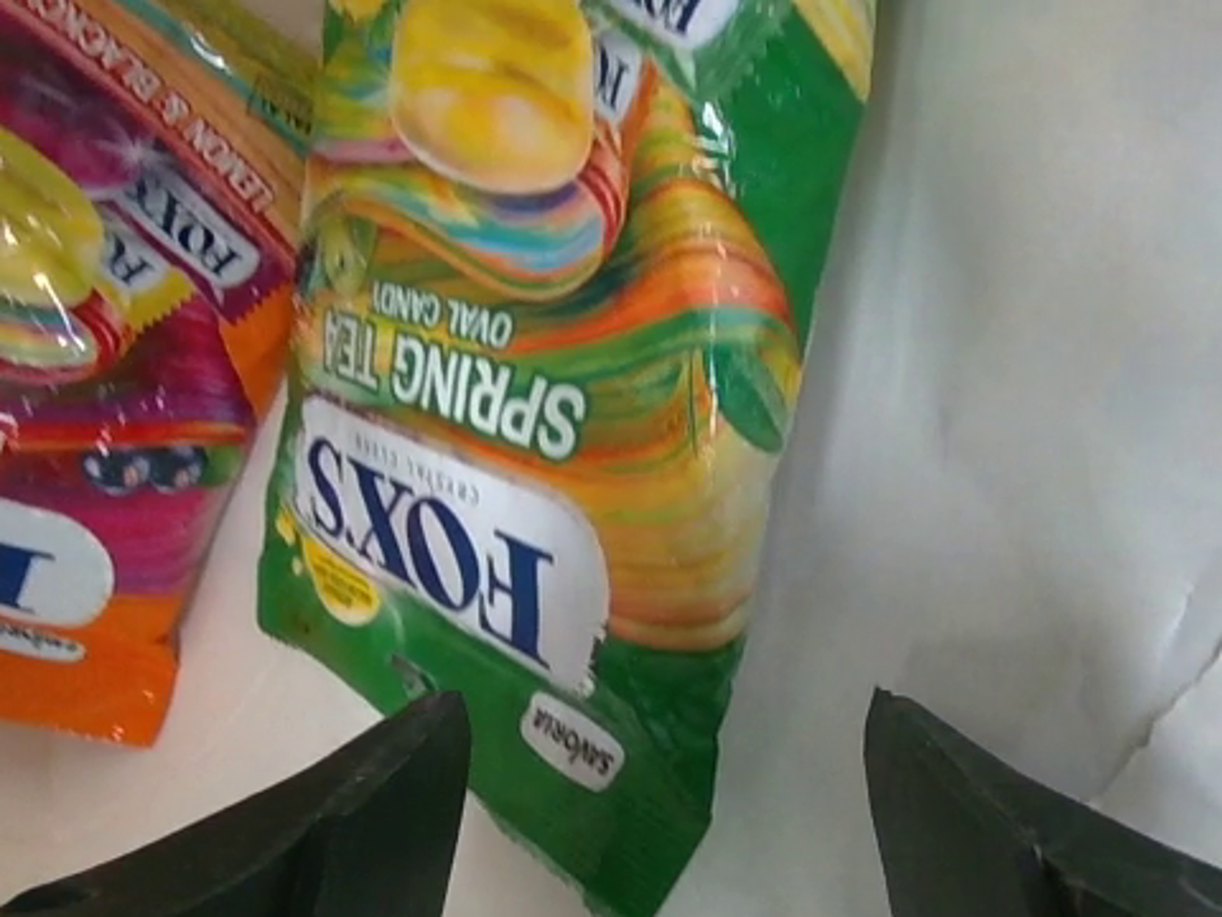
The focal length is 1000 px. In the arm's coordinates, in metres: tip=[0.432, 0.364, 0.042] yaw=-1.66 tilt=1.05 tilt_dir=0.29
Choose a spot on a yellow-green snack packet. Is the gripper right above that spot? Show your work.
Yellow-green snack packet: at (553, 385)
Going straight down, the gripper lands at: (664, 719)
Error right in the image: about -0.013 m
Error up in the image: about 0.050 m
Image right, in the arm's axes = (cos(yaw), sin(yaw)) = (cos(-1.66), sin(-1.66)) = (-0.089, -0.996)
Image up, in the arm's axes = (-sin(yaw), cos(yaw)) = (0.996, -0.089)
Move = error right * image right + error up * image up = -0.013 * (-0.089, -0.996) + 0.050 * (0.996, -0.089) = (0.051, 0.008) m
New position = tip + move = (0.432, 0.364) + (0.051, 0.008) = (0.483, 0.372) m
Distance to move = sqrt(0.051^2 + 0.008^2) = 0.052 m
Lined up (within 0.02 m)? 0.052 >= 0.02, so no
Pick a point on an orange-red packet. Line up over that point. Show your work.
Orange-red packet: at (44, 360)
Going straight down, the gripper lands at: (664, 719)
Error right in the image: about -0.133 m
Error up in the image: about 0.070 m
Image right, in the arm's axes = (cos(yaw), sin(yaw)) = (cos(-1.66), sin(-1.66)) = (-0.089, -0.996)
Image up, in the arm's axes = (-sin(yaw), cos(yaw)) = (0.996, -0.089)
Move = error right * image right + error up * image up = -0.133 * (-0.089, -0.996) + 0.070 * (0.996, -0.089) = (0.082, 0.126) m
New position = tip + move = (0.432, 0.364) + (0.082, 0.126) = (0.514, 0.490) m
Distance to move = sqrt(0.082^2 + 0.126^2) = 0.150 m
Already lined up (within 0.02 m)? 0.150 >= 0.02, so no
